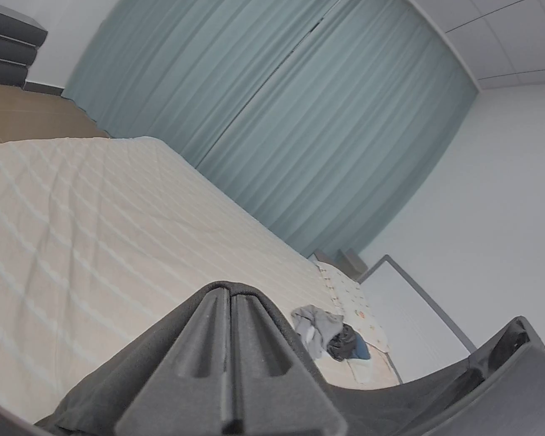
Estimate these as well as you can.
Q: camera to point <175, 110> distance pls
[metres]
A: The camera is 1.45m from point <175, 110>.
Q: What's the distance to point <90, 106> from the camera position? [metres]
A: The camera is 1.33m from point <90, 106>.
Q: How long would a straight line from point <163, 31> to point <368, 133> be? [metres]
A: Best guess: 1.92m.
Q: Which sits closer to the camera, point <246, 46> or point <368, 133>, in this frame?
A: The nearer one is point <246, 46>.
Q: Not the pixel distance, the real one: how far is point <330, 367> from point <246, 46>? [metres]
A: About 2.01m.
